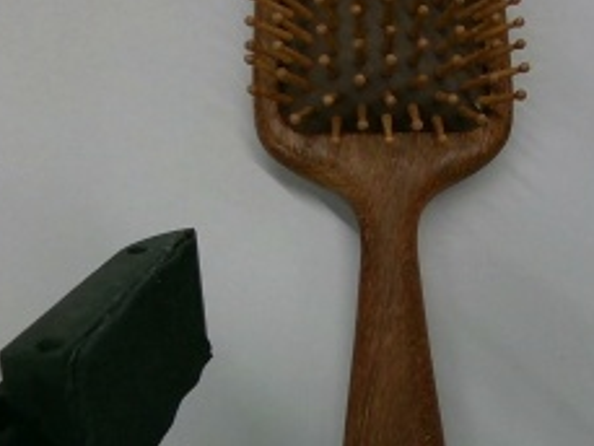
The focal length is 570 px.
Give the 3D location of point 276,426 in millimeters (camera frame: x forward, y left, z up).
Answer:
(171, 6, -60)

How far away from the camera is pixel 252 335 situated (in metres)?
0.177

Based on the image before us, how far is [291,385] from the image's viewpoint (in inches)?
6.80

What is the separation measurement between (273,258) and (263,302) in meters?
0.014

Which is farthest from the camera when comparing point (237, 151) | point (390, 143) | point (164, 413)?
point (237, 151)

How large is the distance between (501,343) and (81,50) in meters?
0.169

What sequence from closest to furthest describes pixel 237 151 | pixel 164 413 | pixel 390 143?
pixel 164 413
pixel 390 143
pixel 237 151

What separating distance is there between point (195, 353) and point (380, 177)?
0.298 feet

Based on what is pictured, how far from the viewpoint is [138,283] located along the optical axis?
8.0cm

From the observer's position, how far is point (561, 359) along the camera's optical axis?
0.545ft

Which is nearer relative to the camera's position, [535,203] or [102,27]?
[535,203]

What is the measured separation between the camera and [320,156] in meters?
0.172

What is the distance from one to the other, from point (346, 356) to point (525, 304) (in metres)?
0.059

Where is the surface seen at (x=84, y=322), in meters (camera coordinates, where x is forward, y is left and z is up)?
(0.072, 0.025, -0.012)

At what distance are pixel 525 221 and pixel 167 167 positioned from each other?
0.118 m

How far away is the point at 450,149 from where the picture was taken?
167 millimetres

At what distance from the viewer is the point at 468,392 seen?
167 millimetres

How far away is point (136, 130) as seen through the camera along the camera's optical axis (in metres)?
0.195

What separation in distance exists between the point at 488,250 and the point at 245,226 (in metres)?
0.079

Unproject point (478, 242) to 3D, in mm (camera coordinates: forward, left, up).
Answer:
(176, -59, -6)

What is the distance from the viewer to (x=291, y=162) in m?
0.174

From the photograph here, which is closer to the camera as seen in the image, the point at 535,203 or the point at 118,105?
the point at 535,203

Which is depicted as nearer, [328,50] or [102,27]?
[328,50]
